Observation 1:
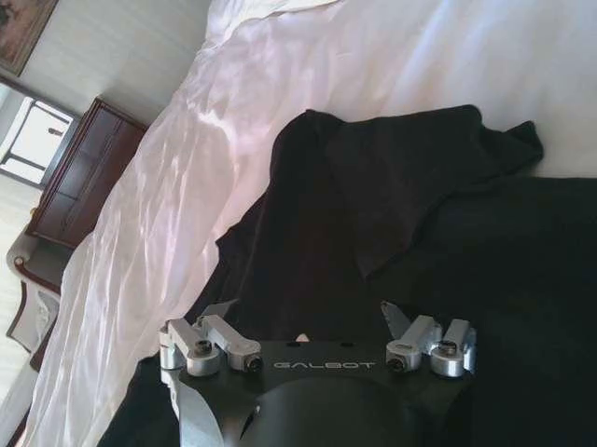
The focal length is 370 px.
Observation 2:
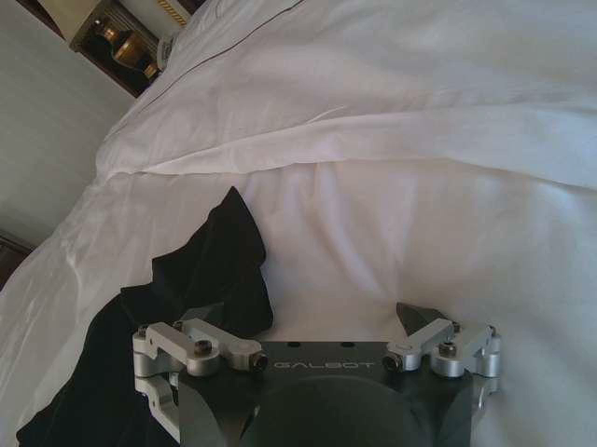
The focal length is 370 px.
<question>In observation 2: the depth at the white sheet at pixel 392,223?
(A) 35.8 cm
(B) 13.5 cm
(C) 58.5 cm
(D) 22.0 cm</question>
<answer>(D) 22.0 cm</answer>
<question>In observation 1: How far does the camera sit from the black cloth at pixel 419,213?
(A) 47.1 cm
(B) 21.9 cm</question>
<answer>(B) 21.9 cm</answer>
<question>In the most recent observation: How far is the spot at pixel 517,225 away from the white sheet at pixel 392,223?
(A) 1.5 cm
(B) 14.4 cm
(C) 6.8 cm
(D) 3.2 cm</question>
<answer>(C) 6.8 cm</answer>
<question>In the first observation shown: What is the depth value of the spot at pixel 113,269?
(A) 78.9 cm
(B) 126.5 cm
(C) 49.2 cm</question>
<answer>(A) 78.9 cm</answer>
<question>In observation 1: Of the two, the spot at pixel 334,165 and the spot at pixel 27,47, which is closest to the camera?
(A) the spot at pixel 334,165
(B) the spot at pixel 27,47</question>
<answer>(A) the spot at pixel 334,165</answer>
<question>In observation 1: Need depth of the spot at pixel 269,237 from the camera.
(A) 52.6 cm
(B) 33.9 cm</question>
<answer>(B) 33.9 cm</answer>
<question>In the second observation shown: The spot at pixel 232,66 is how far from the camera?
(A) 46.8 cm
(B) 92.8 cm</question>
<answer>(A) 46.8 cm</answer>
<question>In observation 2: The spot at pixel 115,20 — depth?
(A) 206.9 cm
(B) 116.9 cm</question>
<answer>(A) 206.9 cm</answer>
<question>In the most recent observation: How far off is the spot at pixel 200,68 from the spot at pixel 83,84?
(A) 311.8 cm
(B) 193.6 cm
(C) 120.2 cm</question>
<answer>(A) 311.8 cm</answer>
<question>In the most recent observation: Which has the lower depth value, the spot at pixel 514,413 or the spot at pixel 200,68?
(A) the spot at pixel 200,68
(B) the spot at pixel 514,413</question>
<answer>(B) the spot at pixel 514,413</answer>
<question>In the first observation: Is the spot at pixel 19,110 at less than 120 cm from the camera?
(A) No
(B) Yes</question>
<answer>(A) No</answer>
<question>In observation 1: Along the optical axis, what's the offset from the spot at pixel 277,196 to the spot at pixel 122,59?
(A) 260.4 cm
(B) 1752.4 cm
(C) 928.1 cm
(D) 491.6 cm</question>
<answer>(A) 260.4 cm</answer>
